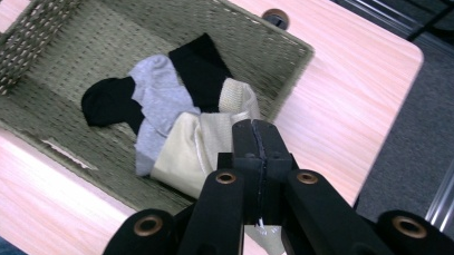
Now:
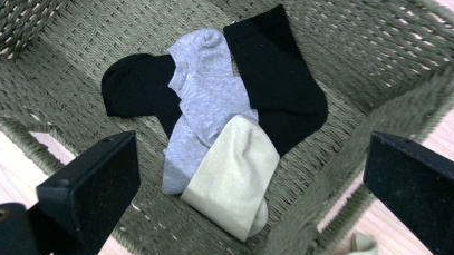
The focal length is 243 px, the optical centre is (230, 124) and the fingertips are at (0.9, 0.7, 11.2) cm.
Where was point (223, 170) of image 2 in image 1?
[179, 152]
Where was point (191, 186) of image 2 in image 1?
[156, 165]
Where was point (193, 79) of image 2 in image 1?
[149, 91]
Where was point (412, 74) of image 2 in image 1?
[289, 69]
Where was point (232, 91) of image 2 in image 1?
[179, 96]
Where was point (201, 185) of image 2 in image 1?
[164, 164]
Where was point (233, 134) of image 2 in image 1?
[182, 126]
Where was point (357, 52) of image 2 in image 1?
[260, 59]
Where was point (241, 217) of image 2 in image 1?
[195, 183]
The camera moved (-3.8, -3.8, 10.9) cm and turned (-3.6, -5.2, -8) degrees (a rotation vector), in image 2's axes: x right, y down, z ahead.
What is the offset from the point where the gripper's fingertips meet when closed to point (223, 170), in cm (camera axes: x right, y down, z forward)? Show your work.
Match in image 1: (179, 152)
Lens distortion: small
With the camera's turn undone = (179, 152) rotated by (3.6, 5.2, 8) degrees = (200, 131)
Disparity in y = 131 − 170 = -39 px
Pixels from centre = 131 − 124 = 7 px
Depth = (focal length × move down − pixels from centre × move ahead) ÷ disparity = (243 × (-3.8) − 7 × 10.9) ÷ (-39) = (-923.4 − 76.3) ÷ (-39) = -999.7 ÷ (-39) = 25.6 cm
Right of the camera = (x − centre x) × depth ÷ focal length = (223 − 230) × 25.6 ÷ 243 = -0.7 cm
Down from the camera = (y − centre y) × depth ÷ focal length = (170 − 124) × 25.6 ÷ 243 = 4.8 cm
Offset = (right, down, depth) − fingertips = (-0.7, 4.8, 25.6) − (0.9, 0.7, 11.2) = (-1.6, 4.1, 14.4) cm
Would the fingertips close on that exact spot? no
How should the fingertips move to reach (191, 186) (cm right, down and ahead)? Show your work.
Match in image 1: (156, 165)
Lens distortion: small
With the camera's turn undone = (156, 165) rotated by (3.6, 5.2, 8) degrees = (176, 140)
Disparity in y = 140 − 186 = -46 px
Pixels from centre = 140 − 124 = 16 px
Depth = (focal length × move down − pixels from centre × move ahead) ÷ disparity = (243 × (-3.8) − 16 × 10.9) ÷ (-46) = (-923.4 − 174.4) ÷ (-46) = -1097.8 ÷ (-46) = 23.9 cm
Right of the camera = (x − centre x) × depth ÷ focal length = (191 − 230) × 23.9 ÷ 243 = -3.8 cm
Down from the camera = (y − centre y) × depth ÷ focal length = (186 − 124) × 23.9 ÷ 243 = 6.1 cm
Offset = (right, down, depth) − fingertips = (-3.8, 6.1, 23.9) − (0.9, 0.7, 11.2) = (-4.7, 5.4, 12.7) cm
Would the fingertips close on that exact spot? no
